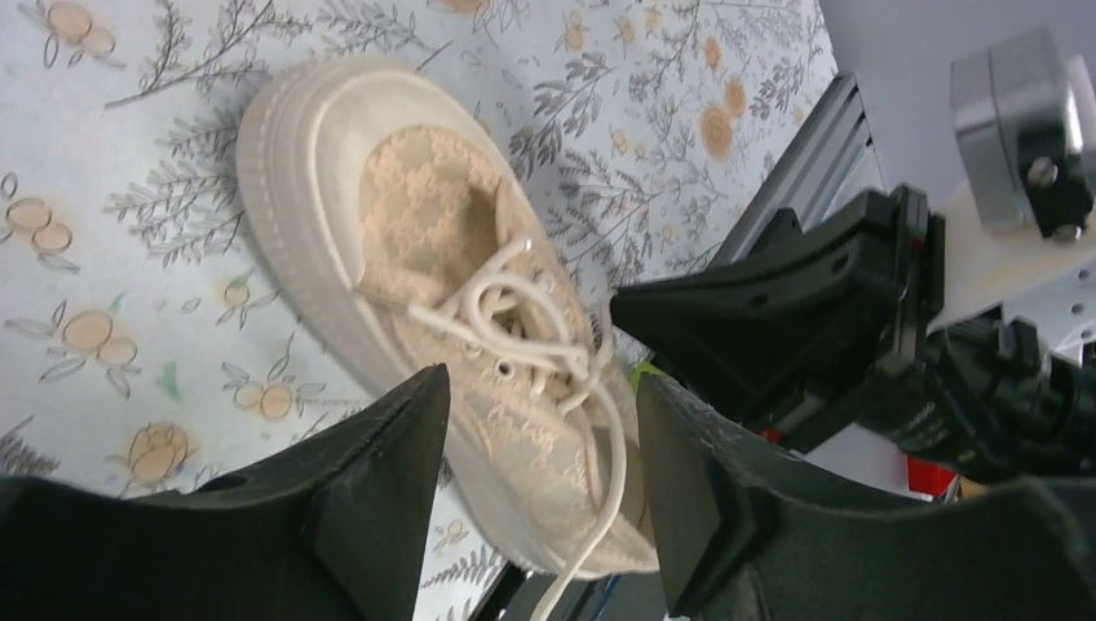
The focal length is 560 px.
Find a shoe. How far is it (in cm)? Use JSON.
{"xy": [401, 236], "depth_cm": 19.8}
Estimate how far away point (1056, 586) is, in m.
0.03
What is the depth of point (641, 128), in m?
0.34
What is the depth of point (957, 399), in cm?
18.7
